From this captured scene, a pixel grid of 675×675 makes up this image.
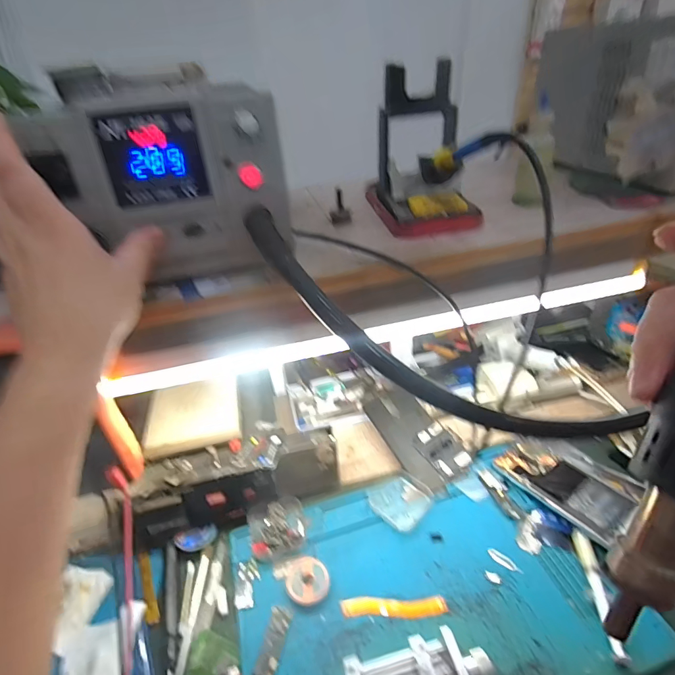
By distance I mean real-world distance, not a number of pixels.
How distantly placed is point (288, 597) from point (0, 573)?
0.955 ft

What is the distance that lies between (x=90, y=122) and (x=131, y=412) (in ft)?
1.134

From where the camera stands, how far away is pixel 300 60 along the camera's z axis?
1335 mm

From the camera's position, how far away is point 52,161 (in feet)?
0.942

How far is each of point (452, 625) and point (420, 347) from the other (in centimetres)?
41.8

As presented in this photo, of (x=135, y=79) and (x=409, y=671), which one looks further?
(x=409, y=671)

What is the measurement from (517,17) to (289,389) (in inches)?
51.10

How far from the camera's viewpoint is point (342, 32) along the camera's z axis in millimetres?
1269

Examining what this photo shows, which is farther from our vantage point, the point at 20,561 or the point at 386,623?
the point at 386,623

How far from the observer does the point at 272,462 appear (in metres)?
0.457

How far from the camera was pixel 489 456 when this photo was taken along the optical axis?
1.762 ft

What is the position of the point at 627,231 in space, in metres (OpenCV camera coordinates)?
(0.294, -0.108, 0.420)

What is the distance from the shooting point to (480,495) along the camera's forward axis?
0.497 meters

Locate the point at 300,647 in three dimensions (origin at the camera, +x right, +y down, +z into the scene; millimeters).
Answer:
(-34, 287, 385)

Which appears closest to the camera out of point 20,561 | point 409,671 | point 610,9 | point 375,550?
point 20,561

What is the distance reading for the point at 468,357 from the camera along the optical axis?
695mm

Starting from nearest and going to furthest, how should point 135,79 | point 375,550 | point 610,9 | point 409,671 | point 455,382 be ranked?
point 135,79, point 409,671, point 375,550, point 455,382, point 610,9

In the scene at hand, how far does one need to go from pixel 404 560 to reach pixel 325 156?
1389mm

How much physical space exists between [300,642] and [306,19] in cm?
151.9

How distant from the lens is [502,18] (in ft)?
3.905

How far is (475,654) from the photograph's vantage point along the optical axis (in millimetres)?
350

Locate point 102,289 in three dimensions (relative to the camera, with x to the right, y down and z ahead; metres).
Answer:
(-0.150, -0.031, 0.265)

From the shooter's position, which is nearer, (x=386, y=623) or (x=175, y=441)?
(x=386, y=623)
